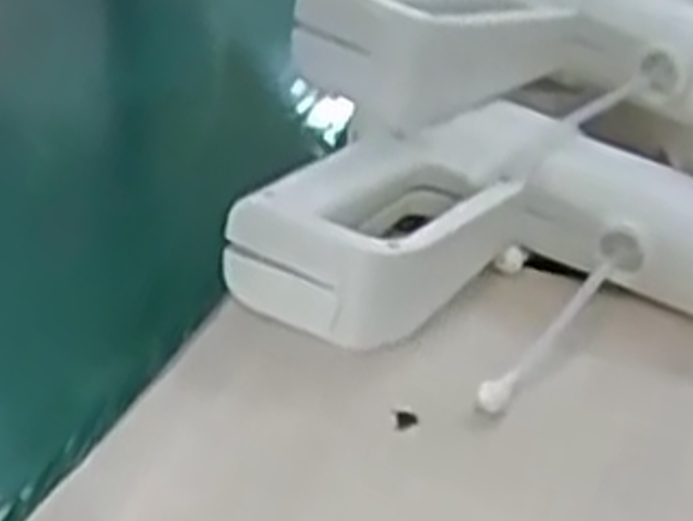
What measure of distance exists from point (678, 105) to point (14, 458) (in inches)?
48.69

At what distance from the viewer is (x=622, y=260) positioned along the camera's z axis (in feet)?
2.369

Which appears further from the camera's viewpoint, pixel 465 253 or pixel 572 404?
pixel 465 253

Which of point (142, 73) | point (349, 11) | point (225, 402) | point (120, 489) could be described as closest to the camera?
point (120, 489)

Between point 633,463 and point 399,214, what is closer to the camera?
point 633,463

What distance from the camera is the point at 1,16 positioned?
1.442m

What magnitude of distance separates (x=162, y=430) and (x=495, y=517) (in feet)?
0.443

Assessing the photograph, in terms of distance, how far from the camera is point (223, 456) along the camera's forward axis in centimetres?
59.5

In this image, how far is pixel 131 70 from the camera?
1.569 meters

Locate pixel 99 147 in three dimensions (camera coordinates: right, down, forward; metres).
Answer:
(-0.267, -0.122, 1.618)

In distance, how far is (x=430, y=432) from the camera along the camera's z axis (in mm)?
624

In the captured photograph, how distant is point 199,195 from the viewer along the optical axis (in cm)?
170.4

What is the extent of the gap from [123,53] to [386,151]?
86.9 cm

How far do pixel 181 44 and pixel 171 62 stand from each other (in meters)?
0.050

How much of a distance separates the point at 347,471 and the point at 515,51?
276 millimetres

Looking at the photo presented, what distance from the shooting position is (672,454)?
0.630 meters

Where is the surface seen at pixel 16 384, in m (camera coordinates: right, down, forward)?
(-0.383, 0.144, 1.759)

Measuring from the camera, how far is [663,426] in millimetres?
649

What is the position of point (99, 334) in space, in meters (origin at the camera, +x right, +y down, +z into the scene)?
(-0.287, 0.085, 1.753)

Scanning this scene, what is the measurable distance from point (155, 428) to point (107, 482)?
0.123ft

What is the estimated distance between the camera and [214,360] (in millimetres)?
658

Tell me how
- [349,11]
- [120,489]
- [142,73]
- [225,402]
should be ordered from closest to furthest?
[120,489]
[225,402]
[349,11]
[142,73]

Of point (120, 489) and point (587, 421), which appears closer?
point (120, 489)
